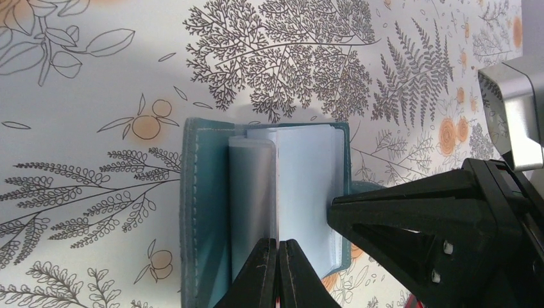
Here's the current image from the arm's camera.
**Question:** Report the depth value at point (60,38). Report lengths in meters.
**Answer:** Seen from the camera, point (60,38) lies at a depth of 0.103 m.

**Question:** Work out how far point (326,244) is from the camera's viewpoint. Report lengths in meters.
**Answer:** The camera sees point (326,244) at a depth of 0.175 m.

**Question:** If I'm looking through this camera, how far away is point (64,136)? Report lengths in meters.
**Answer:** The estimated depth of point (64,136) from the camera is 0.104 m.

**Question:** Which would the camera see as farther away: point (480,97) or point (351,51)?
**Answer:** Between point (480,97) and point (351,51), the one lying at greater depth is point (480,97).

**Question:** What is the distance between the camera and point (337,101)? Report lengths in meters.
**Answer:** The z-distance from the camera to point (337,101) is 0.193 m.

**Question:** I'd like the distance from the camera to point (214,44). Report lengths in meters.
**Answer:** From the viewpoint of this photo, point (214,44) is 0.139 m away.

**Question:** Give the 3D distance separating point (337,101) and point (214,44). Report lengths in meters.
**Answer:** In the real scene, point (337,101) and point (214,44) are separated by 0.094 m, point to point.

